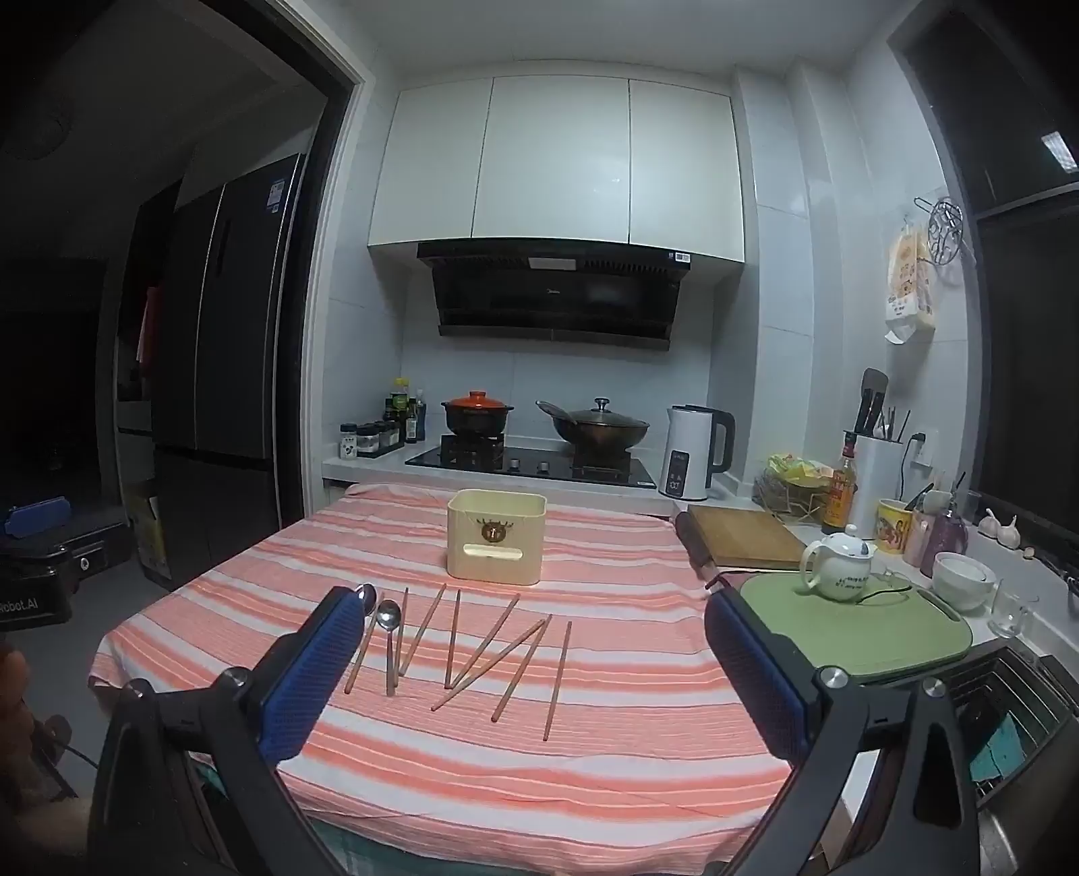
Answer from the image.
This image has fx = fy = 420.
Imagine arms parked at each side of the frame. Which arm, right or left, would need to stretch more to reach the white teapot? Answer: left
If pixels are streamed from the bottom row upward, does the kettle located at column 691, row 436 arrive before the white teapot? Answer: no
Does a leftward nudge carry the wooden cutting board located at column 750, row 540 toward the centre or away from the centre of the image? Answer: toward the centre
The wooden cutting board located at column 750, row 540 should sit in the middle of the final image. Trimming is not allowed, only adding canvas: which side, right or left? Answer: right
